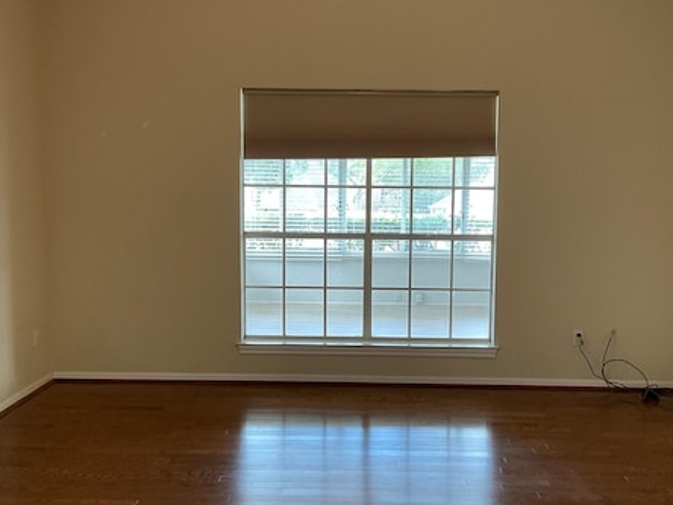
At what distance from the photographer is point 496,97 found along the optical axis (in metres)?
4.39

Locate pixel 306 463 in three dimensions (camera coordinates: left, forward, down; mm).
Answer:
(148, 3225, 1062)

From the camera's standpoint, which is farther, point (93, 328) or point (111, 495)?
point (93, 328)

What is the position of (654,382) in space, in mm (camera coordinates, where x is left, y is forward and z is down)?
(-2226, 4426, 914)

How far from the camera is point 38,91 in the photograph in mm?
4471

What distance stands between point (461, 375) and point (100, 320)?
8.52 feet

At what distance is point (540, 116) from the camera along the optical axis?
435cm

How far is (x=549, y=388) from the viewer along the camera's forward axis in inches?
176

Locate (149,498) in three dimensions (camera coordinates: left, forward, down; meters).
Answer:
(0.83, 2.86, 1.09)

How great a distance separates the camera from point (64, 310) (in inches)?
182

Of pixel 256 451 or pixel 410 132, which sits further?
pixel 410 132

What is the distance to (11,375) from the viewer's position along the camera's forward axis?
415 centimetres

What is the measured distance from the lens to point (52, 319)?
4.63m

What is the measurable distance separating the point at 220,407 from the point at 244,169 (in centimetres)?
165

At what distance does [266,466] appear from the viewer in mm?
3190

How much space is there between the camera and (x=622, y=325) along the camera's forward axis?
4.42 meters

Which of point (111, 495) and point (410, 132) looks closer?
point (111, 495)

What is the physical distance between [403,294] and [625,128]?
1890 millimetres

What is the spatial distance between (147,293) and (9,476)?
170cm

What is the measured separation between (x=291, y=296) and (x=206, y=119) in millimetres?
1374

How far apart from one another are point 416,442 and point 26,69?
135 inches
